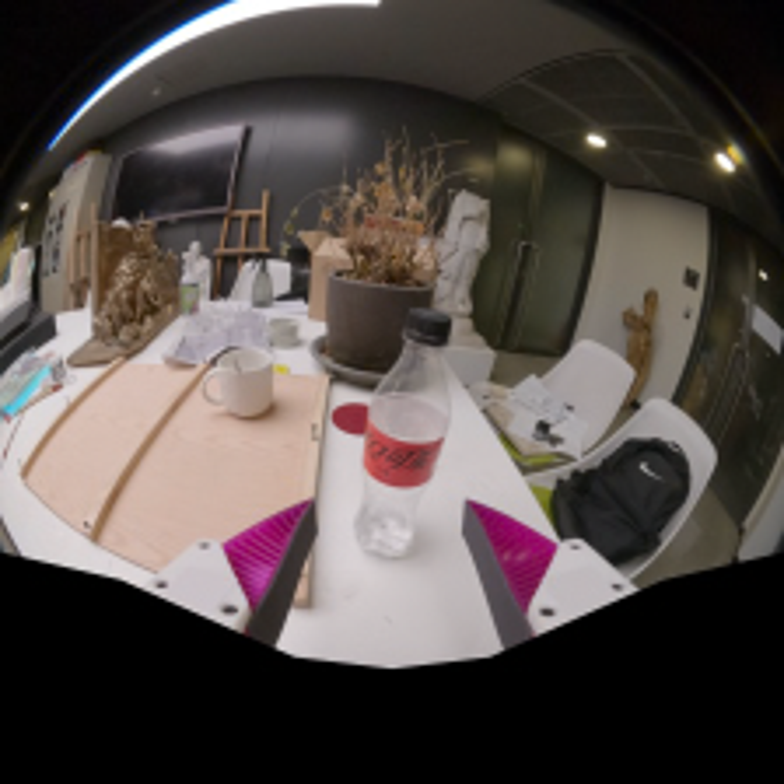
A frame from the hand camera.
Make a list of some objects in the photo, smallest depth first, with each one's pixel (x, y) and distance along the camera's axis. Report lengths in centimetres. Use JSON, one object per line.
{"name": "clear plastic bottle", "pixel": [411, 407], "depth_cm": 20.3}
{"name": "white mug", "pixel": [246, 376], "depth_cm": 40.4}
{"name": "red round coaster", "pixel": [351, 418], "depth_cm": 50.2}
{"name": "white mug", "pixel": [281, 330], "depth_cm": 69.0}
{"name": "clear plastic bottle", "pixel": [187, 285], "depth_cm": 77.3}
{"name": "cardboard box", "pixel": [330, 257], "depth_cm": 84.2}
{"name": "clear plastic bottle", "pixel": [260, 281], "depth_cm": 96.0}
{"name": "white chair", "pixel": [589, 376], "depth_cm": 110.9}
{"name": "white statue", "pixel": [197, 267], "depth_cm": 189.8}
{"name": "wooden easel", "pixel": [243, 250], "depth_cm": 209.3}
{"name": "white statue", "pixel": [463, 243], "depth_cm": 209.4}

